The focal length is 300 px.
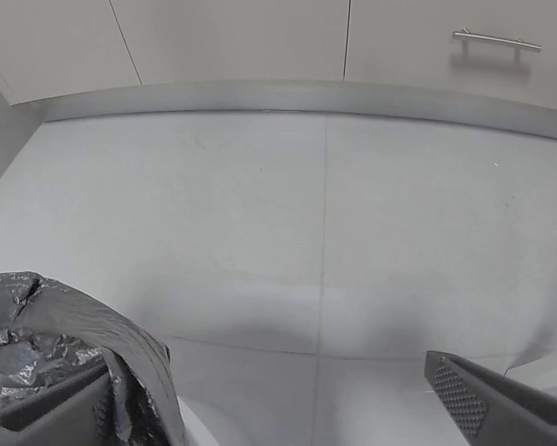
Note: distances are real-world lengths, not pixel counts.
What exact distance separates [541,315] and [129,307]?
59.6cm

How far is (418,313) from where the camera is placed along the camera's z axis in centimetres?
36.2

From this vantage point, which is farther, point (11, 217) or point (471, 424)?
point (11, 217)

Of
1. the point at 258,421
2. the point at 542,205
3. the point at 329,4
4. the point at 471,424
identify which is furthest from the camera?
the point at 542,205

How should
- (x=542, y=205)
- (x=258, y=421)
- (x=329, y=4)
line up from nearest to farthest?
(x=258, y=421) < (x=329, y=4) < (x=542, y=205)

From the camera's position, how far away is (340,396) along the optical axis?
31.6 centimetres

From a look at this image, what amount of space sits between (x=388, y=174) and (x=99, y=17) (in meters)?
0.57

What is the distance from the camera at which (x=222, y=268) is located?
41.7 centimetres

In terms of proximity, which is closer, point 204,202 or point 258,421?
point 258,421

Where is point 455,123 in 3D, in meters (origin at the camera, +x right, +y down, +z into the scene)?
(0.384, -0.211, 0.563)

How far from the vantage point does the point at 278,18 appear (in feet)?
1.27

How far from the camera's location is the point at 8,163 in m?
0.59

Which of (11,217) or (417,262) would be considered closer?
(417,262)

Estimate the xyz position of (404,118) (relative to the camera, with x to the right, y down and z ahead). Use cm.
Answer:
(26.6, -21.8, 57.6)

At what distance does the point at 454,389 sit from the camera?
0.08m

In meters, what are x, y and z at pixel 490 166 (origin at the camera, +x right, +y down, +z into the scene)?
(0.408, -0.105, 0.492)

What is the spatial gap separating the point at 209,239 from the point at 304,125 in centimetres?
30.1

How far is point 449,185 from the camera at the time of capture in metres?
0.47

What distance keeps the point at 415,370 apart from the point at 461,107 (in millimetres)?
505

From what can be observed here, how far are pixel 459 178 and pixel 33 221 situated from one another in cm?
81.6

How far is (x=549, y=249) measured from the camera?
0.39 metres

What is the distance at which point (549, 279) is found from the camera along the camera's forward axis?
36.3 centimetres

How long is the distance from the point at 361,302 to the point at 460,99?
0.45 m
